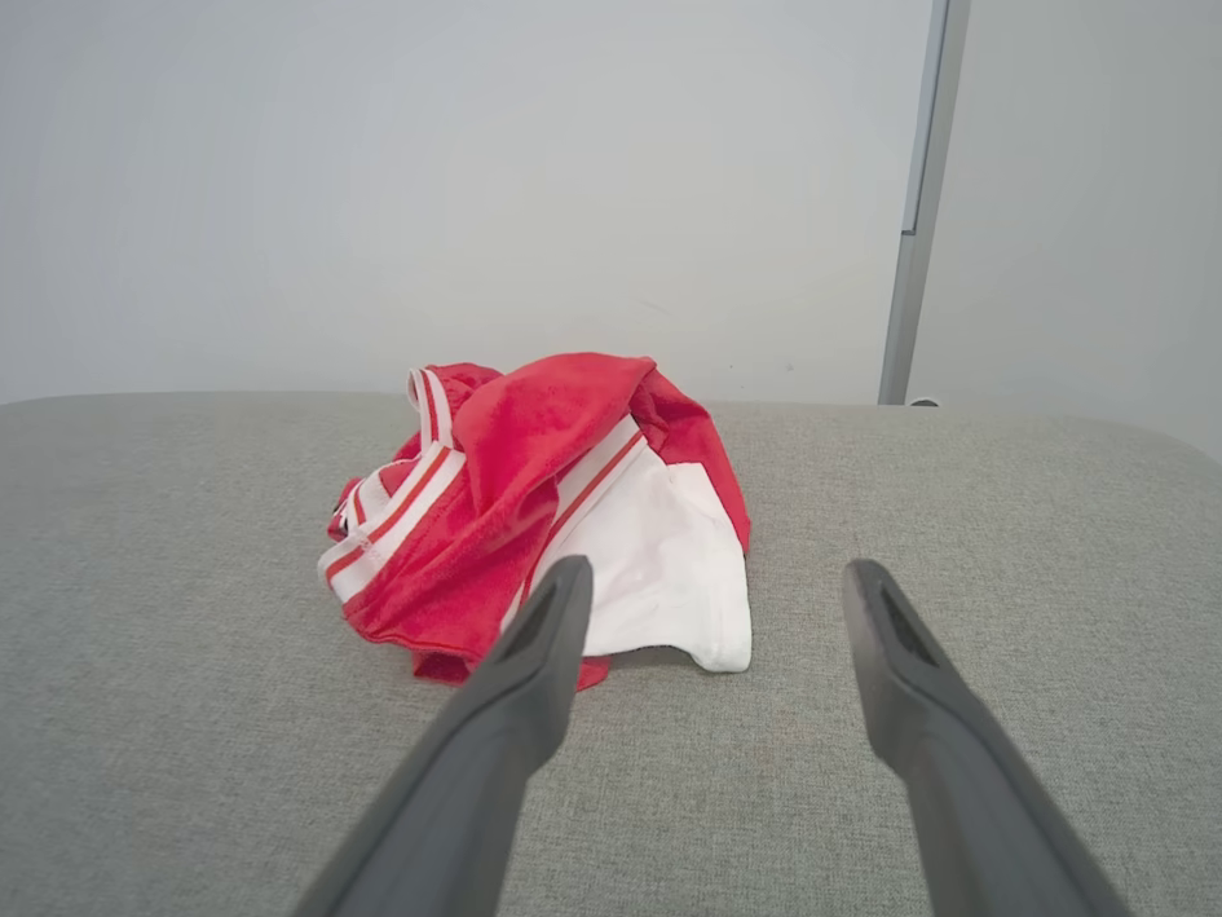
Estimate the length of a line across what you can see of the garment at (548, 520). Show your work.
True span ≈ 19.5 cm
Endpoints: (331, 523), (747, 518)
Span in pixels = sqrt((747 - 331)^2 + (523 - 518)^2) = 416 px
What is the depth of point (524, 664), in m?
0.084
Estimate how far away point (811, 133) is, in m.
0.593
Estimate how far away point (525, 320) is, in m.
0.695
